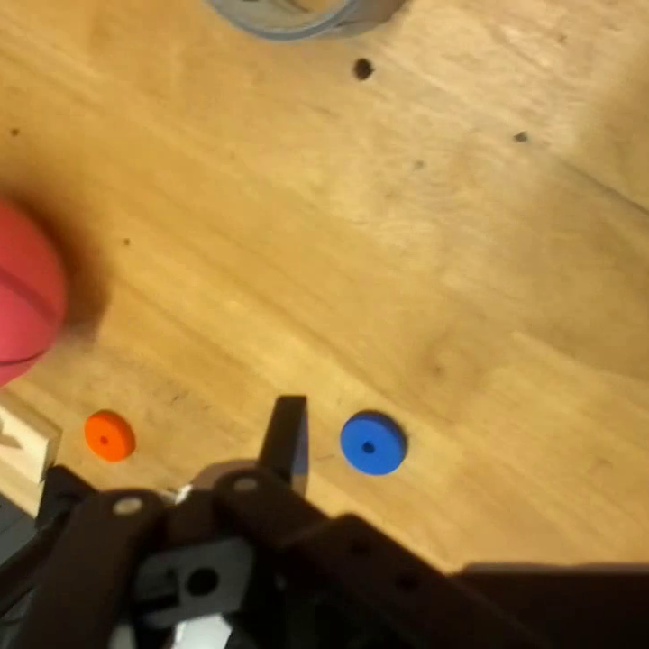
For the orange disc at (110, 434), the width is 3.9 cm.
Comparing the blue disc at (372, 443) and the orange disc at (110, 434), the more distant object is the orange disc.
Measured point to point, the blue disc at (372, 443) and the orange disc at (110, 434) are 19.9 cm apart.
